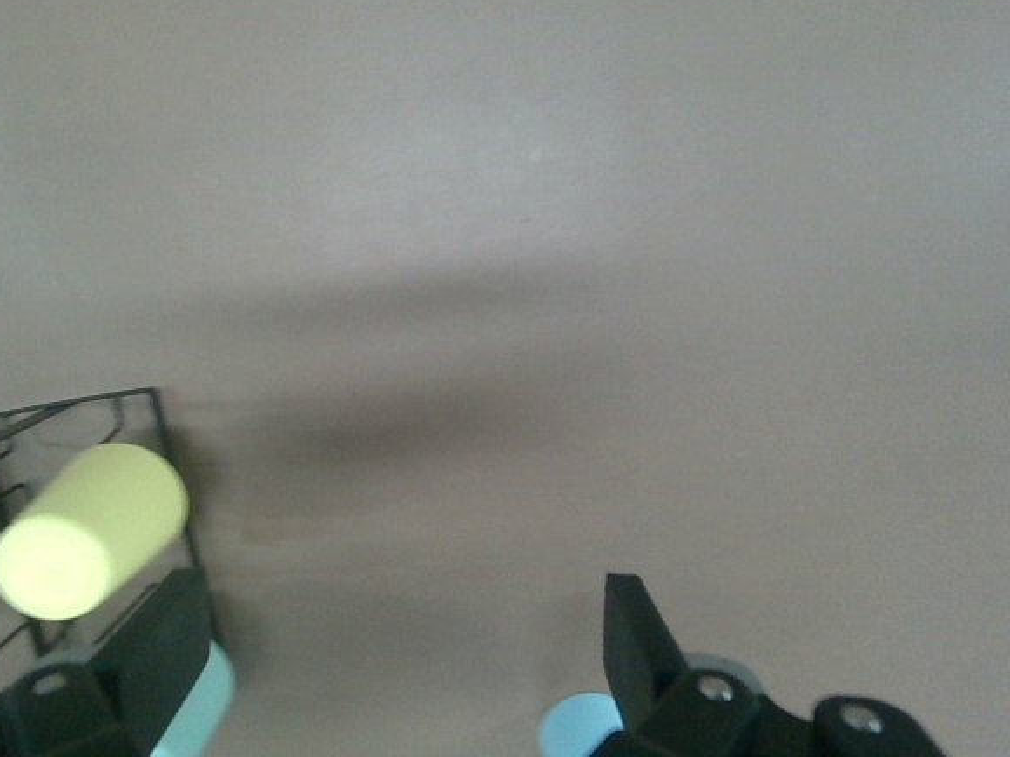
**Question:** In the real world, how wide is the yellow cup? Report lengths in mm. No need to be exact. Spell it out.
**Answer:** Sixty-seven millimetres.

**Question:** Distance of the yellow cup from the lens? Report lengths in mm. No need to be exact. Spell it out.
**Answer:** Three hundred thirty-two millimetres.

